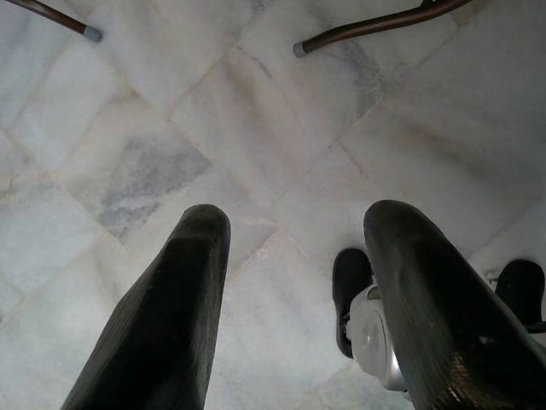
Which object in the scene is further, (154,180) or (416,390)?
(154,180)

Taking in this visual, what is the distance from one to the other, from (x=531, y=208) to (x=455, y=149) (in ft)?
0.538

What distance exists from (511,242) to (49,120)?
92.3 centimetres

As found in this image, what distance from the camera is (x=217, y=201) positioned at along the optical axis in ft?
2.244

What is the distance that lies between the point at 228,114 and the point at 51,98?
14.93 inches

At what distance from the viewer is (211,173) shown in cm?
68.6

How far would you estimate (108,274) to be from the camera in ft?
2.342

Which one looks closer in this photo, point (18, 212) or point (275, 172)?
point (275, 172)

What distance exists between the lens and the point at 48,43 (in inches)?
29.18

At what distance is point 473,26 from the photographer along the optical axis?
638 millimetres

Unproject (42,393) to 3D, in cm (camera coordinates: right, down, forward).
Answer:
(-47.4, 39.0, 73.4)

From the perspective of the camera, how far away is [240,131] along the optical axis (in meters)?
0.682

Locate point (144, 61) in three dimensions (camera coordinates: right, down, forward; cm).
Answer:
(-25.6, -28.5, 71.0)

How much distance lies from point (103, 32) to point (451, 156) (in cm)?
72.6

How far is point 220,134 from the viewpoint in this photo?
2.250 feet

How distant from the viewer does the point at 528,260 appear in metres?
0.614

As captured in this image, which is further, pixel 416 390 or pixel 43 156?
pixel 43 156

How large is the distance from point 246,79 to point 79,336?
0.617 meters

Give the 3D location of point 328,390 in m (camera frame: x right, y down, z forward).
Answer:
(0.104, 0.343, 0.649)

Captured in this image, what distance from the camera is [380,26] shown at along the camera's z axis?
23.11 inches

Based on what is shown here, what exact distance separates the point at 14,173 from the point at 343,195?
0.680 metres

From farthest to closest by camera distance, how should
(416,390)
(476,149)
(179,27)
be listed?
(179,27) → (476,149) → (416,390)

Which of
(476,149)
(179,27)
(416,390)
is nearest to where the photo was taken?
(416,390)
